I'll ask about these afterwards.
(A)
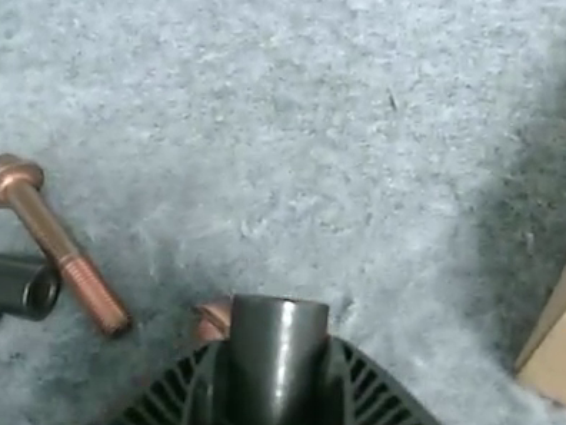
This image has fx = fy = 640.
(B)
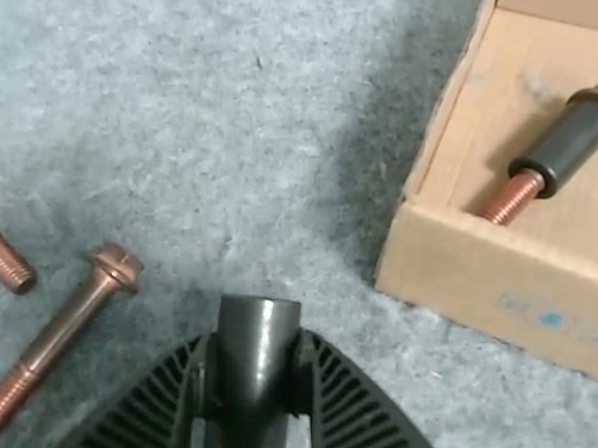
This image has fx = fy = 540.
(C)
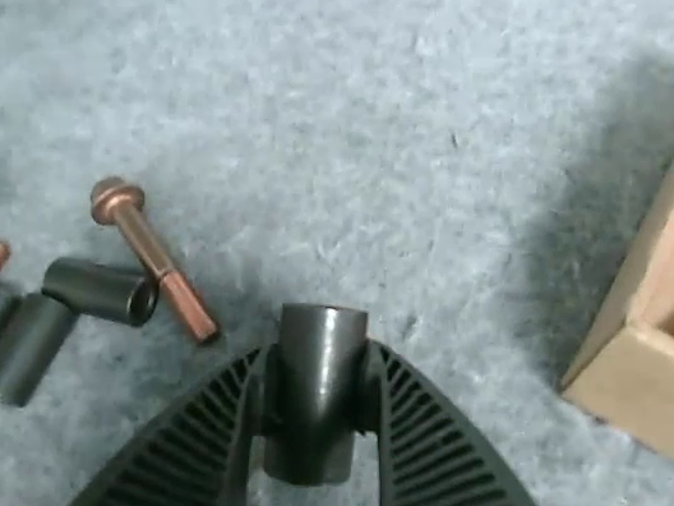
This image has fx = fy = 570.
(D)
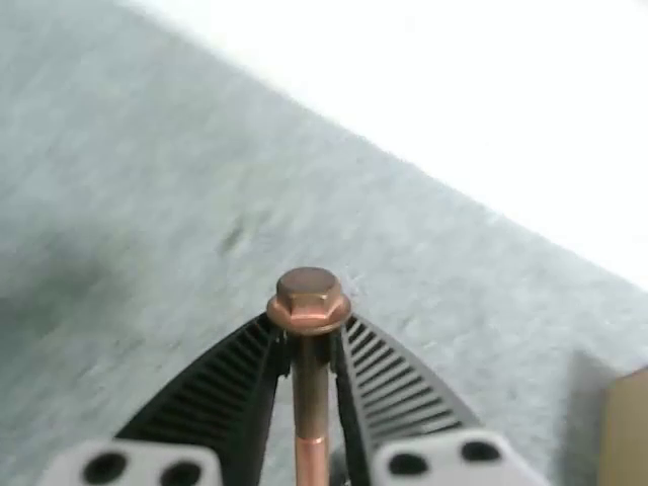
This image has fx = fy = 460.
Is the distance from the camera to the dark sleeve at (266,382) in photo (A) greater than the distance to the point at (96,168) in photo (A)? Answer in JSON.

{"value": false}

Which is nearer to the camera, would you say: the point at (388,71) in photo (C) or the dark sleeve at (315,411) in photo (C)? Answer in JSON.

{"value": "dark sleeve at (315,411) in photo (C)"}

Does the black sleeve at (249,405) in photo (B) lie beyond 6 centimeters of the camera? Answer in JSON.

{"value": true}

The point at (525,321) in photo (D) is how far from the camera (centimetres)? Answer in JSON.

{"value_cm": 38.9}

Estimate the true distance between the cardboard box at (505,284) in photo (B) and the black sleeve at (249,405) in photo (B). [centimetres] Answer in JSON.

{"value_cm": 7.0}

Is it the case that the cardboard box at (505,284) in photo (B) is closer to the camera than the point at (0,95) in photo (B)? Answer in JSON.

{"value": true}

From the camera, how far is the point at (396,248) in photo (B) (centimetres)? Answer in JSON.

{"value_cm": 14.4}

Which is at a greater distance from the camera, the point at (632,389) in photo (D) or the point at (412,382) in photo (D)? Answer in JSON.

{"value": "point at (632,389) in photo (D)"}

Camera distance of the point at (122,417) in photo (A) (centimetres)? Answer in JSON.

{"value_cm": 9.8}

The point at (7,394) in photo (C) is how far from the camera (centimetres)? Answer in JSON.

{"value_cm": 17.8}

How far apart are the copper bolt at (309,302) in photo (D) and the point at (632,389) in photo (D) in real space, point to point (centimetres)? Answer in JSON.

{"value_cm": 37.7}

